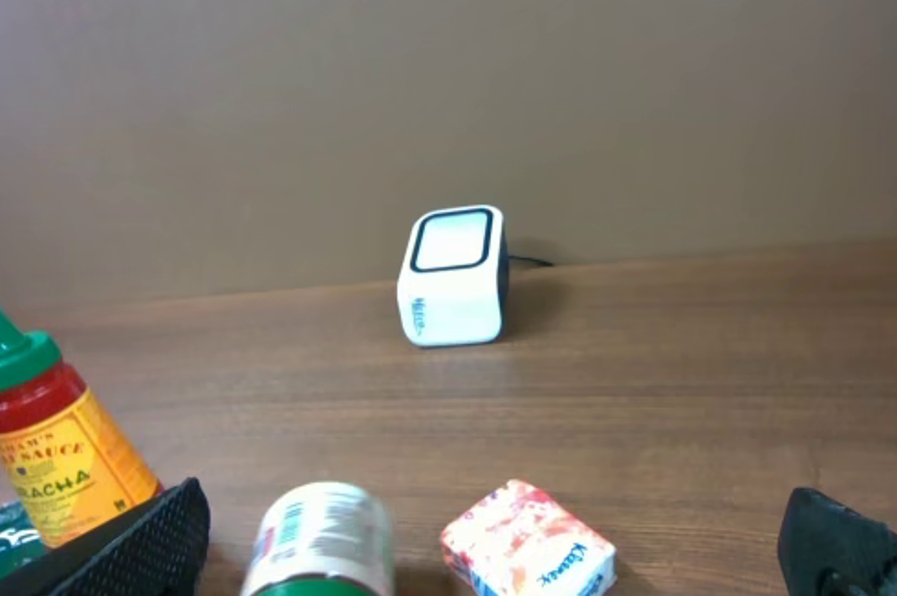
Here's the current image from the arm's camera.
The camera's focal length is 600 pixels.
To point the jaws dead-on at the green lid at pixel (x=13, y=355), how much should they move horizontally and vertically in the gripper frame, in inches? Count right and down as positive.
-9.0, 2.7
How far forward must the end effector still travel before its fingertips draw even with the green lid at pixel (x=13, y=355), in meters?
0.168
